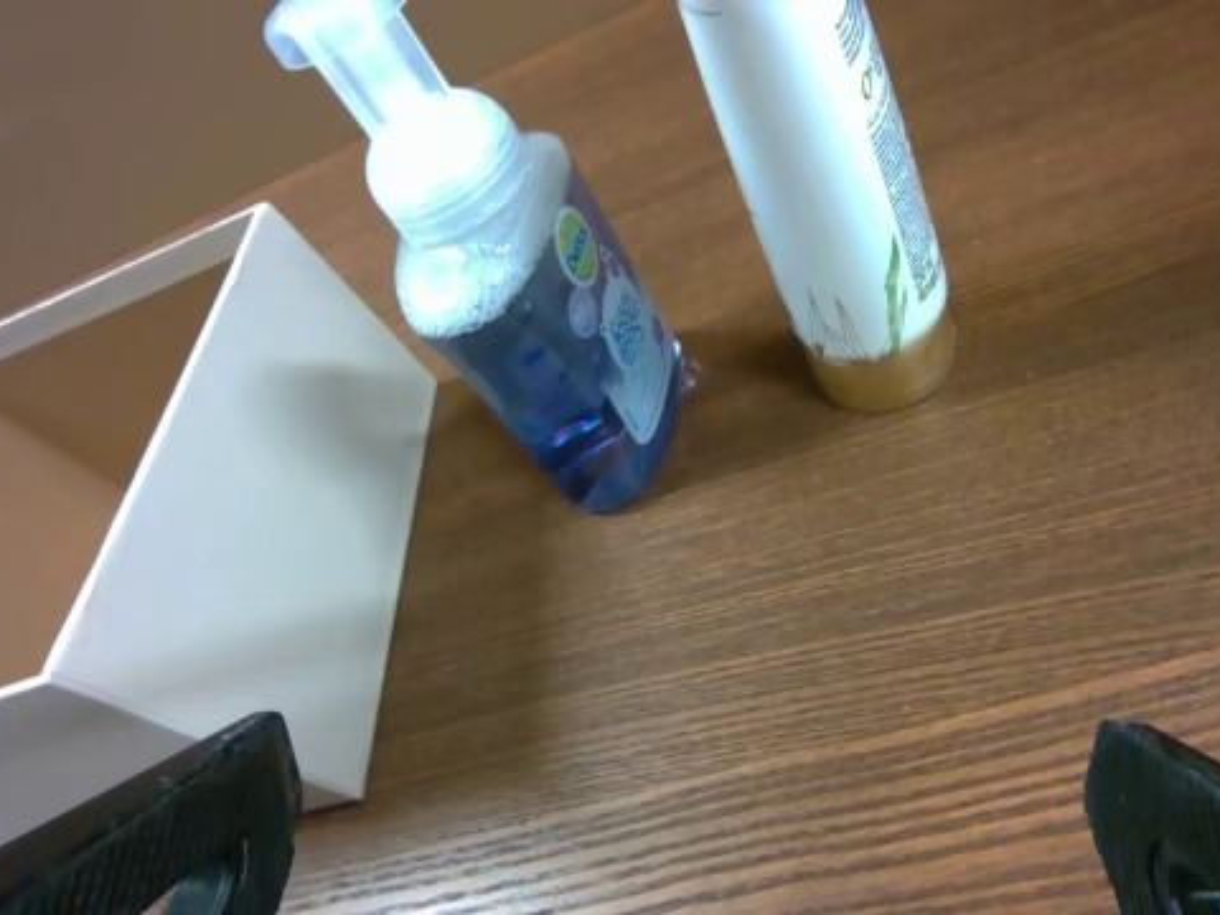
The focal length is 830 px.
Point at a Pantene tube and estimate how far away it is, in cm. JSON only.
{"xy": [786, 52], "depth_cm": 18.2}
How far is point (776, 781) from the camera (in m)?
0.212
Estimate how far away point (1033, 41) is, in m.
0.359
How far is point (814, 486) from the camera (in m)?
0.262
